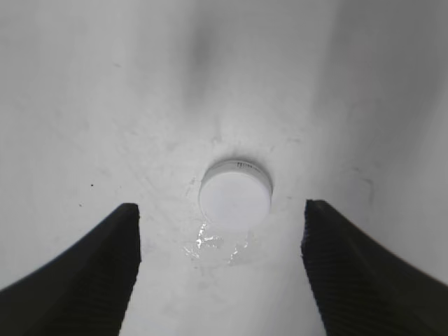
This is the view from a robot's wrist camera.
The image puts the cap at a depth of 7.2 inches.
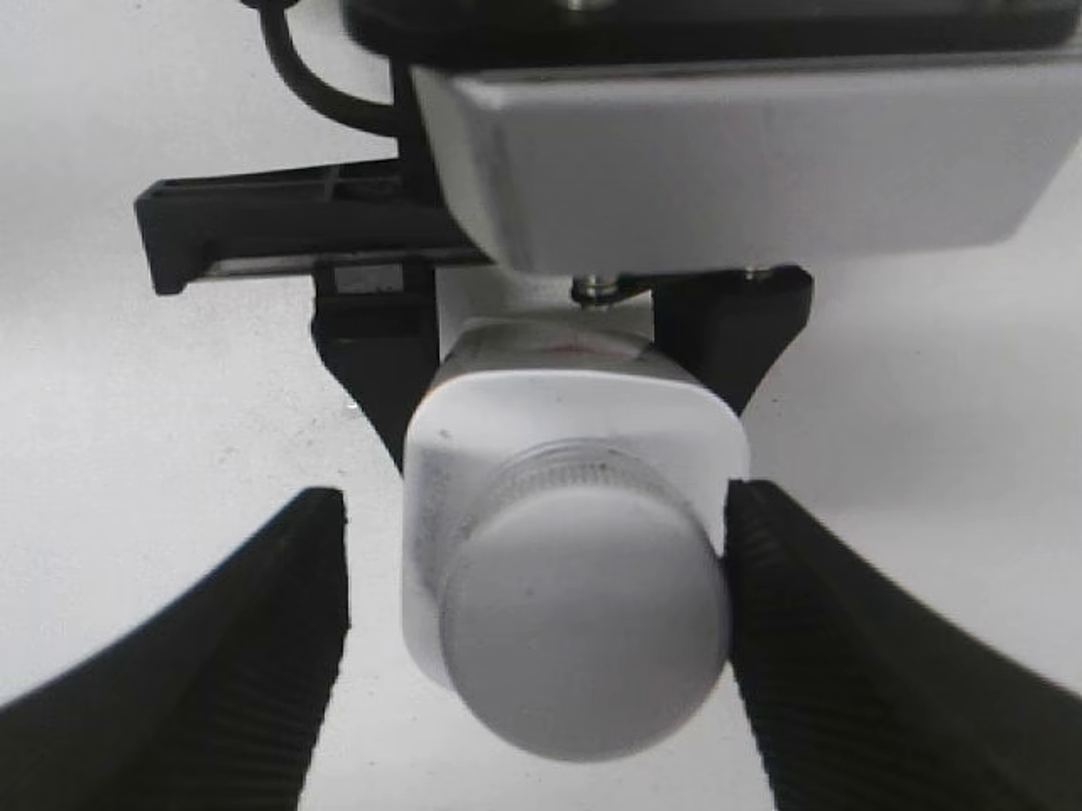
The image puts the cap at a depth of 4.2 inches.
